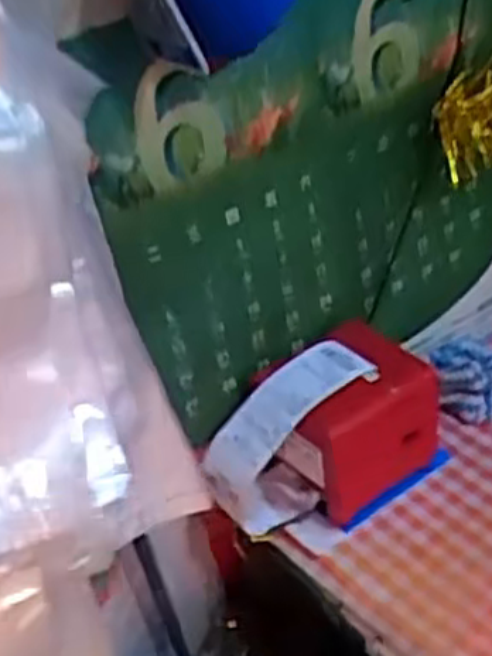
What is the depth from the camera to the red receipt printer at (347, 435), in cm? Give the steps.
Edges: (292, 469), (423, 360)
Actual size parallel to the image plane ≈ 14.8 cm
Size in pixels = √((423 - 292)² + (469 - 360)²) = 170 px
Focal length ≈ 1040 px
Distance from the camera = focal length · actual size / size in pixels = 1040 · 14.8 / 170 = 90.5 cm
